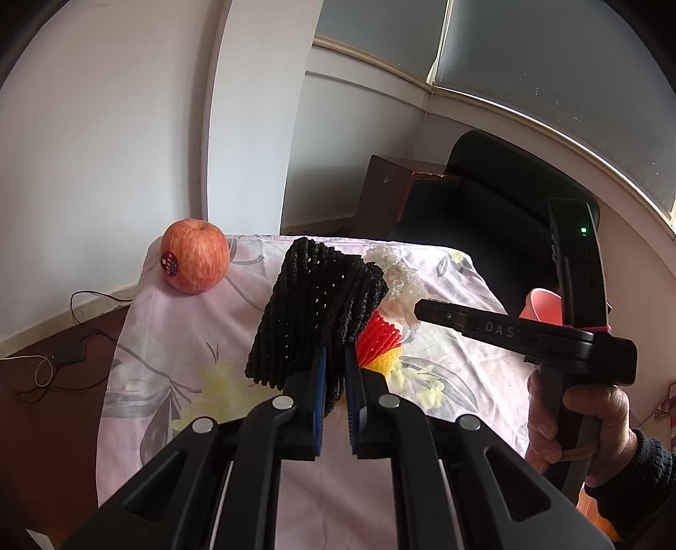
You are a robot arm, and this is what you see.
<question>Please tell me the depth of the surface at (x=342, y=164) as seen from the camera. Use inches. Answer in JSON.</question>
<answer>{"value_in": 47.7}</answer>
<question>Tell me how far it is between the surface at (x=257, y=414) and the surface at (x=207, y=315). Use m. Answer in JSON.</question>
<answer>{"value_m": 0.203}</answer>
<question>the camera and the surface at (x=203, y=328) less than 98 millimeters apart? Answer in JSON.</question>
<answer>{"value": false}</answer>
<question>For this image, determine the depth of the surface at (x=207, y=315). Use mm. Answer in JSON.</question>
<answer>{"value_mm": 244}</answer>
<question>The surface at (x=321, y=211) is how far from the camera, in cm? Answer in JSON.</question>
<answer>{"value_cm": 133.3}</answer>
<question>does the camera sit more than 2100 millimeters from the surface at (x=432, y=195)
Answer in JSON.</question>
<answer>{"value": false}</answer>
